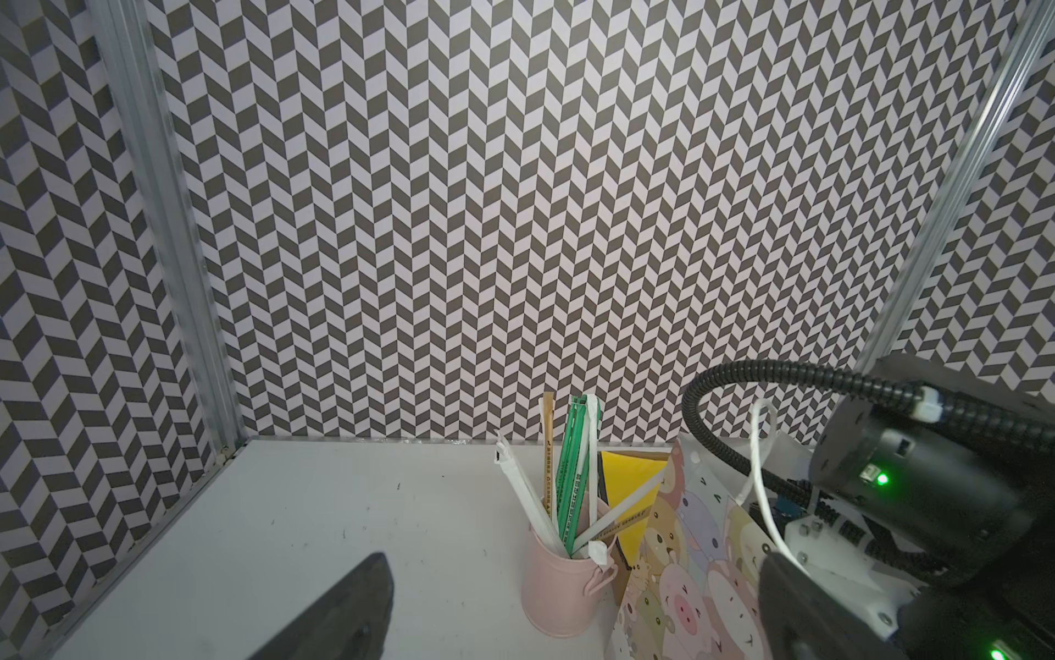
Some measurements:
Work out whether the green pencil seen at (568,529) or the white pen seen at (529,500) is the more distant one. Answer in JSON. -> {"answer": "green pencil"}
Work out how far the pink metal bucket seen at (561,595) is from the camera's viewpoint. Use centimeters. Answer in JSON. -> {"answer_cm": 38.2}
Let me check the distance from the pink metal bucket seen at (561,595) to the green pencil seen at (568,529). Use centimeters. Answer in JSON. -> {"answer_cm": 6.3}
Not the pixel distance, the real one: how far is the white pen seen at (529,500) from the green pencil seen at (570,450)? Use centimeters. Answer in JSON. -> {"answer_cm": 8.6}
